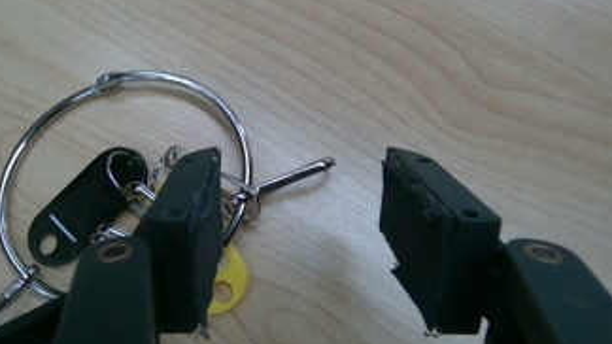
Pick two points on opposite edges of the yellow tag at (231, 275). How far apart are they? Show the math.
Actual size ≈ 1.9 cm
Opposite edges: (224, 313), (236, 252)
Size in the image = √((236 − 224)² + (313 − 252)²) = 62 px
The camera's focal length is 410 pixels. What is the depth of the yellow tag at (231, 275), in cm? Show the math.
Depth = focal length × actual size / size in the image = 410 × 1.9 / 62 = 12.6 cm
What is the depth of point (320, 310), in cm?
13.0
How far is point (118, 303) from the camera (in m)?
0.06
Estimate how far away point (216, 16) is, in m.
0.17
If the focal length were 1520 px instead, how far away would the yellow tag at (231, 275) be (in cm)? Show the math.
Depth = focal length × actual size / size in the image = 1520 × 1.9 / 62 = 46.6 cm
